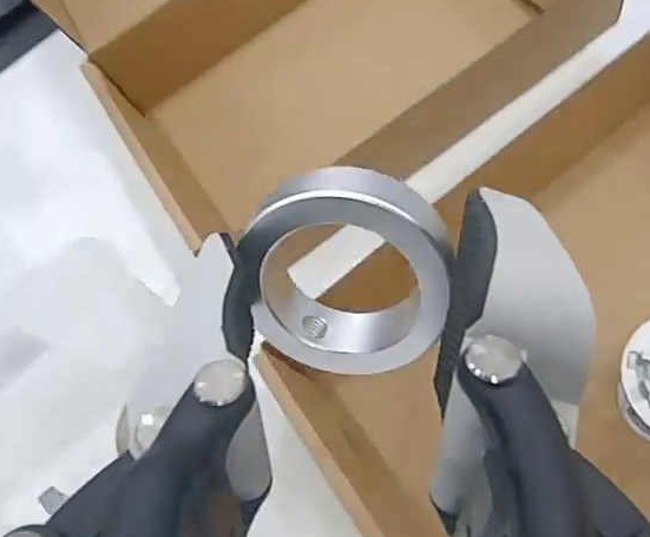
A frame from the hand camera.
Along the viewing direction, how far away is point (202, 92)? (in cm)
45.8cm

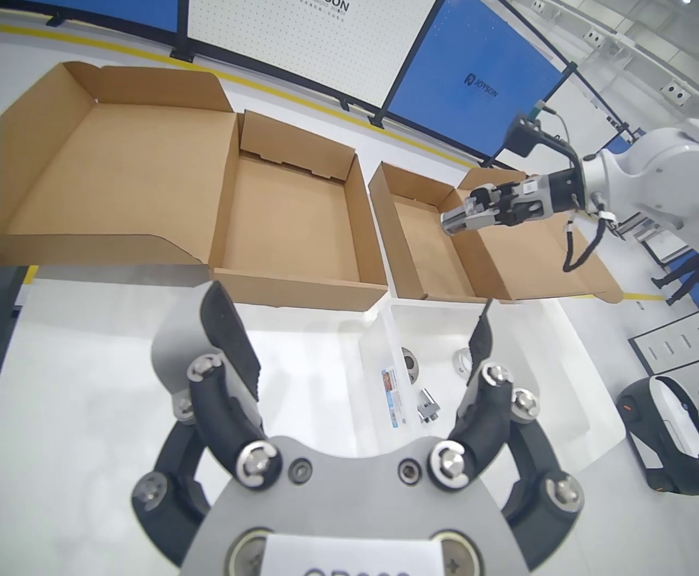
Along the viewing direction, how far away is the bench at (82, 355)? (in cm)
23.7cm

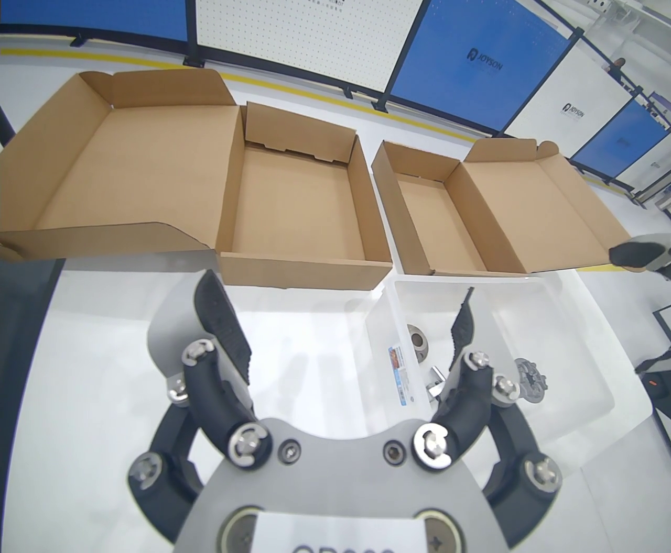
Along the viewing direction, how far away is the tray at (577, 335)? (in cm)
33.6cm

